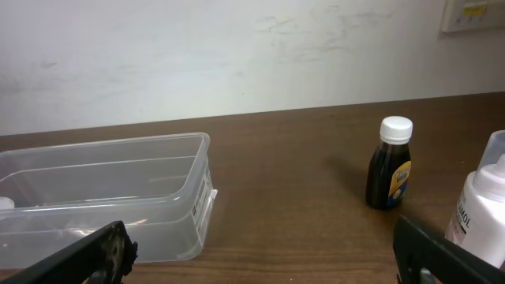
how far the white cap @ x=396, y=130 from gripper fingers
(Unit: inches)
Around 9.3 in, I'd say.
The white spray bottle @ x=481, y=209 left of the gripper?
No
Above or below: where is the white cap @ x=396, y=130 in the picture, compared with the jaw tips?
In the picture, the white cap @ x=396, y=130 is above the jaw tips.
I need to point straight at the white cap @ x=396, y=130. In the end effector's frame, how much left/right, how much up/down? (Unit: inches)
The in-plane displacement from the gripper axis to the white cap @ x=396, y=130 amounts to 6.0 in to the right and 1.2 in down.
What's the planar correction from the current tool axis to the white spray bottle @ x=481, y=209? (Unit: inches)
It's 6.7 in to the right and 2.1 in down.
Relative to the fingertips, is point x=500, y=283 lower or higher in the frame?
Point x=500, y=283 is lower in the frame.
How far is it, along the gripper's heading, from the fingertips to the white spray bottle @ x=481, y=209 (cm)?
7.8 cm ahead.
